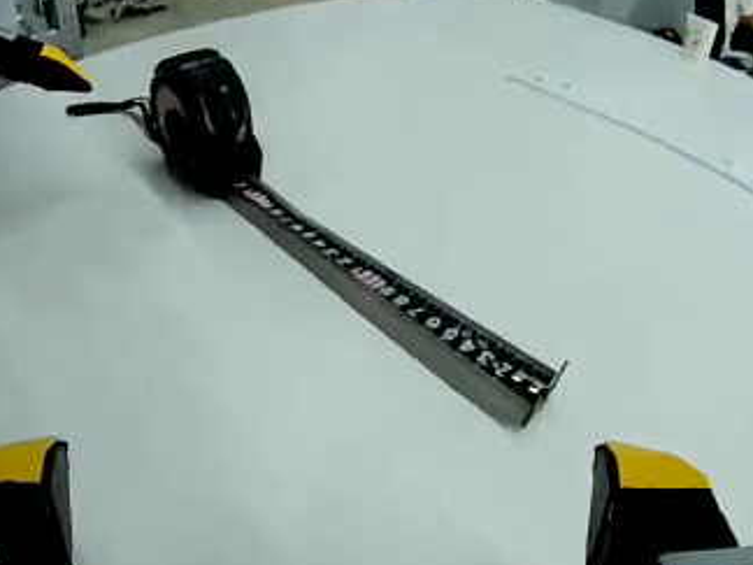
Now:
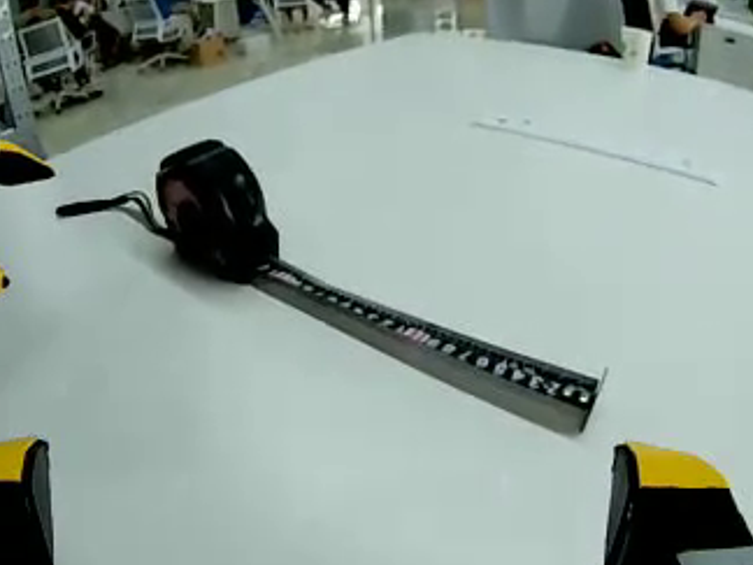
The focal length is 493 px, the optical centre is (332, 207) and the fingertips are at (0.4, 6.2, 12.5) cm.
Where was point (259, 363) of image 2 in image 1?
[215, 283]
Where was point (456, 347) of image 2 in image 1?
[409, 301]
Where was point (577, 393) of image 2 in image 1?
[527, 382]
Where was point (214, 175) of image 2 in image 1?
[203, 84]
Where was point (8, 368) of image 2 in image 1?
out of view
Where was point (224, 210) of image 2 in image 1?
[204, 120]
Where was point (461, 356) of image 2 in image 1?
[411, 312]
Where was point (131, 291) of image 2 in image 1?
[110, 192]
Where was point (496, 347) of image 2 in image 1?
[452, 310]
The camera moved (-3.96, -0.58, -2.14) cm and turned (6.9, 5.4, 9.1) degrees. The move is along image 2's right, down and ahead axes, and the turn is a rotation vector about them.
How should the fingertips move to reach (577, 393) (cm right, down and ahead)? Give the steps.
Match in image 1: (527, 382)
Lens distortion: too large to triangulate
Depth ~ 19.7 cm
Right of the camera ~ 11.3 cm
Down from the camera ~ 8.6 cm
From the fingertips = (right, down, depth) - fingertips = (11.3, 8.6, 19.7) - (0.4, 6.2, 12.5) = (10.9, 2.4, 7.2) cm
Would the fingertips close on that exact spot? no
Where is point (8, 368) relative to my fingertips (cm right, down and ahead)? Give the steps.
Match in image 1: out of view, so can't triangulate
Depth ~ 25.9 cm
Right of the camera ~ -21.2 cm
Down from the camera ~ 10.5 cm
From the fingertips = (right, down, depth) - fingertips = (-21.2, 10.5, 25.9) - (0.4, 6.2, 12.5) = (-21.6, 4.3, 13.4) cm
Would the fingertips close on that exact spot? no
